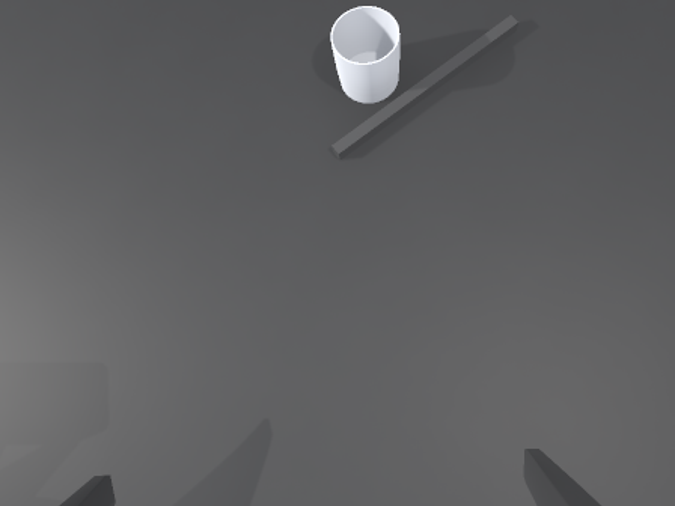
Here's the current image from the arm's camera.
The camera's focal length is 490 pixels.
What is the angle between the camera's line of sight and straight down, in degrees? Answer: 19 degrees
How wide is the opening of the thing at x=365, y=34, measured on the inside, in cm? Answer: 5.6 cm
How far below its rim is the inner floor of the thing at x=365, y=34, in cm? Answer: 5.3 cm
